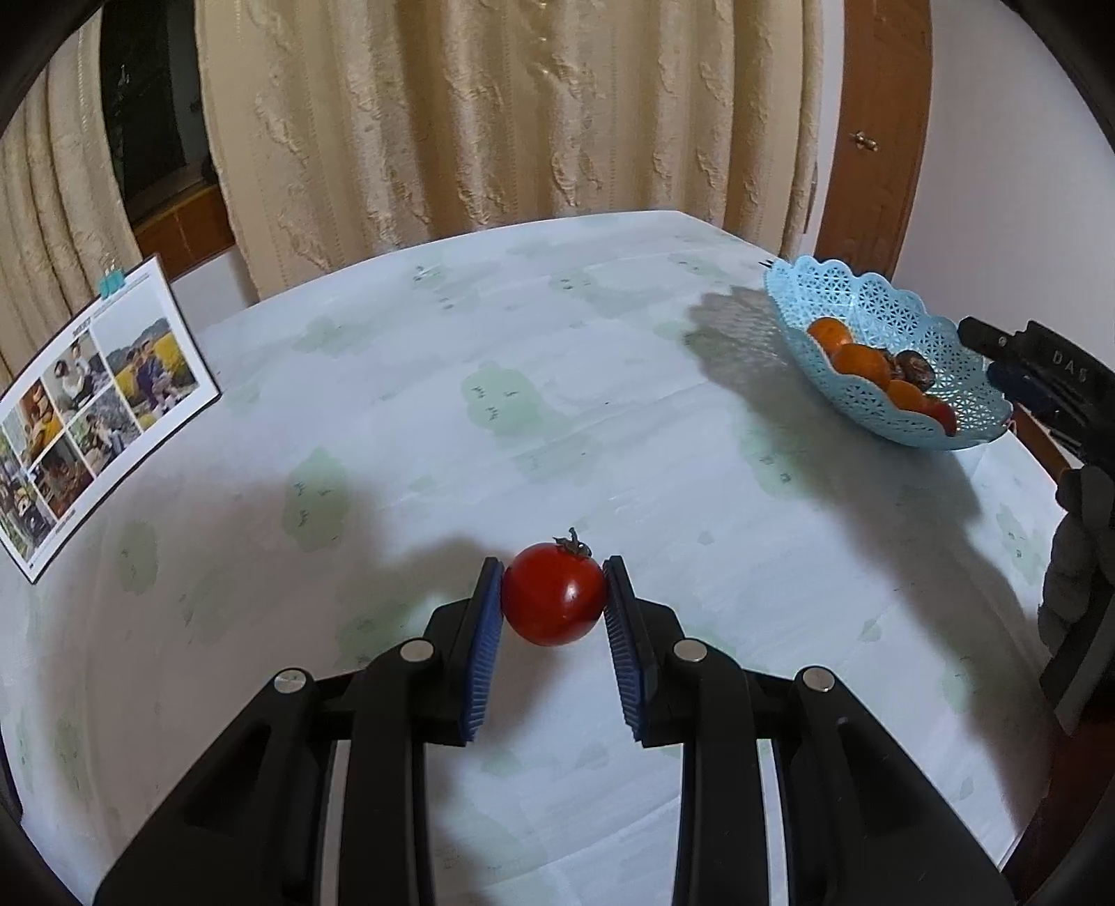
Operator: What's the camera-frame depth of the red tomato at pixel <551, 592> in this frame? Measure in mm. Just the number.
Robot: 106
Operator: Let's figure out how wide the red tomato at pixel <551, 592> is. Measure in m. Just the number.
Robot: 0.029
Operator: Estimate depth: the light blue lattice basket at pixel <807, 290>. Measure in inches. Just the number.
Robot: 11.5
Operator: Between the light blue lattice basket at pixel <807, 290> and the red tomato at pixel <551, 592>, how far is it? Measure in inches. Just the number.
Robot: 13.1
